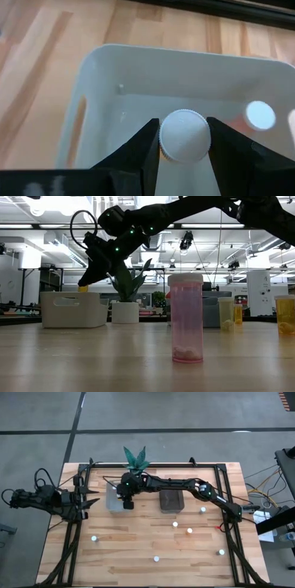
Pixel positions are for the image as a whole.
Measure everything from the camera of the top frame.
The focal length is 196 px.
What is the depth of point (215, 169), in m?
0.092
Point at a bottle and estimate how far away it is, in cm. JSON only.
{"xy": [184, 135], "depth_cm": 9.6}
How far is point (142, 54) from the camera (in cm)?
16.7
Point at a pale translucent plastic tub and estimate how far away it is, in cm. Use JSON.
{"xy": [97, 65], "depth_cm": 16.2}
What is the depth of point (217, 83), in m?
0.205
